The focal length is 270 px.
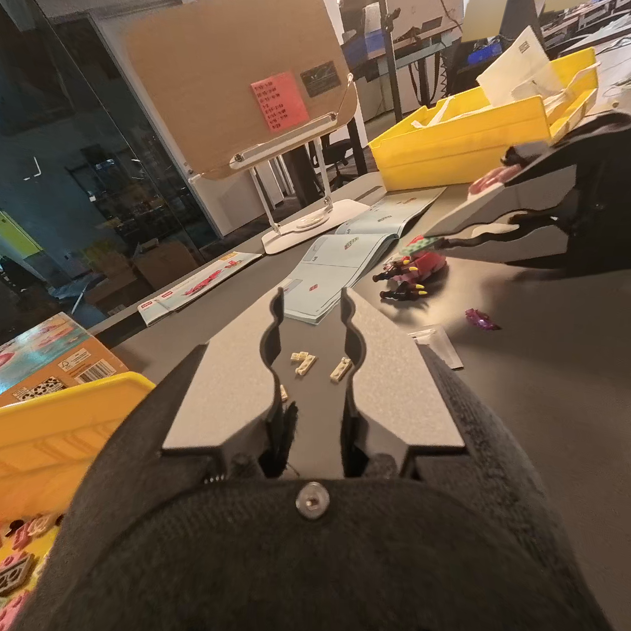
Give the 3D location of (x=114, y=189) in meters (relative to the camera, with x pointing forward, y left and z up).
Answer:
(3.763, 2.803, 1.753)

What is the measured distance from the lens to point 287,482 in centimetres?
5.3

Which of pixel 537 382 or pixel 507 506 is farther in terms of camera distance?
pixel 537 382

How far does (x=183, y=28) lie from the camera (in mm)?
419

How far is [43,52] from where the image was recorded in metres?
3.063

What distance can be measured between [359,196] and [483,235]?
1.528 feet

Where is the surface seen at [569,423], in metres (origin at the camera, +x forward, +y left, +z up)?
(0.144, -0.137, -0.058)

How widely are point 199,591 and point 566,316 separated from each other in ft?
0.846

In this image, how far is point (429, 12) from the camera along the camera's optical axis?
4559 millimetres

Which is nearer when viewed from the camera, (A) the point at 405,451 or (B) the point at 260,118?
(A) the point at 405,451

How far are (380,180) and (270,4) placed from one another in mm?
379

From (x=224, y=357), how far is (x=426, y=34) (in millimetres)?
3033

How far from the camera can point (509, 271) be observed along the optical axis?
25.5cm

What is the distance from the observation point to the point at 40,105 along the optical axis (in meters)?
3.347

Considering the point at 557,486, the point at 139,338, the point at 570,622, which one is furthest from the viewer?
the point at 139,338

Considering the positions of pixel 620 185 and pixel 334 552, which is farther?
pixel 620 185

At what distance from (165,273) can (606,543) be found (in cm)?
300.5

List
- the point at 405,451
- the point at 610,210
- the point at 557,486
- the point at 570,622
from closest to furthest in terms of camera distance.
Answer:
the point at 570,622 → the point at 405,451 → the point at 557,486 → the point at 610,210

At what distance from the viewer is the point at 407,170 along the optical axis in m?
0.522

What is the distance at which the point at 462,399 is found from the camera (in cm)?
7.5

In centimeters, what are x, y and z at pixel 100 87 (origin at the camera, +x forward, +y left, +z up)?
(303.8, 240.1, 254.6)

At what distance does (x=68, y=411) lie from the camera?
5.89 inches
